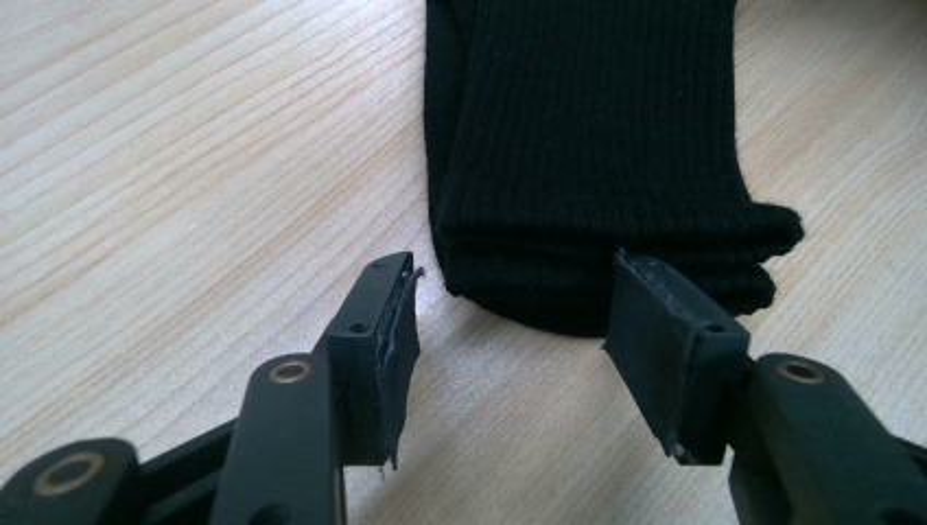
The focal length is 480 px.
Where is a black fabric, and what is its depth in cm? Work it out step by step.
Pixel: (580, 143)
Opposite edges: (429, 168), (737, 168)
Size in pixels = 737 - 429 = 308 px
True size: about 7.9 cm
Distance = focal length * true size / size in pixels = 480 * 7.9 / 308 = 12.3 cm
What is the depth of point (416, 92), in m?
0.15
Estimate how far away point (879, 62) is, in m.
0.16
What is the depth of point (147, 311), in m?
0.12
